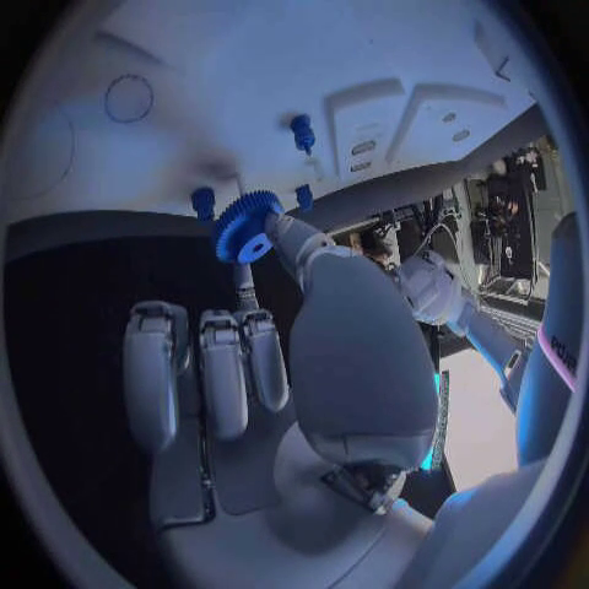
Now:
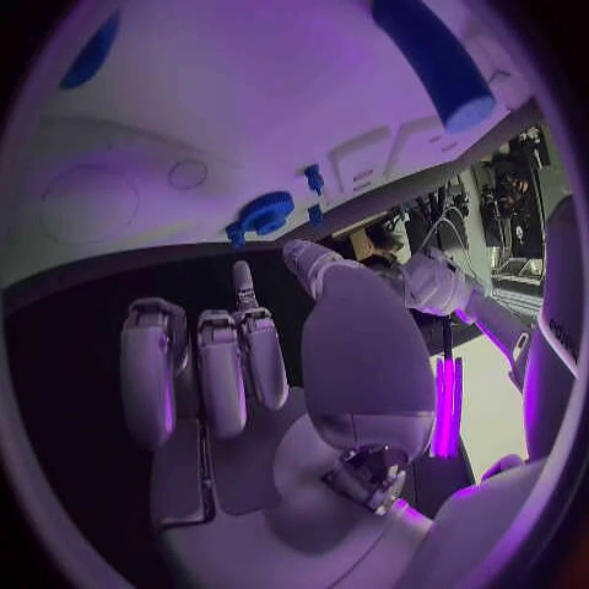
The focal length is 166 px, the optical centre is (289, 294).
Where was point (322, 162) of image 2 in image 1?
[314, 113]
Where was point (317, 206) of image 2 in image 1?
[306, 187]
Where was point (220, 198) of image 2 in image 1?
[177, 145]
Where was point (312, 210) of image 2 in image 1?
[301, 192]
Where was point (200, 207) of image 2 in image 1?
[152, 157]
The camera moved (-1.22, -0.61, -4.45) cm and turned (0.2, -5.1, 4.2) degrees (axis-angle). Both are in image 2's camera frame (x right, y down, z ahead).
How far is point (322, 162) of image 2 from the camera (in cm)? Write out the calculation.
Match in image 1: (314, 113)
Lens distortion: too large to triangulate
Depth by eye ≈ 12.8 cm
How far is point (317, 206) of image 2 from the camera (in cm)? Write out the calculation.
Match in image 1: (306, 187)
Lens distortion: too large to triangulate
Depth by eye ≈ 23.3 cm
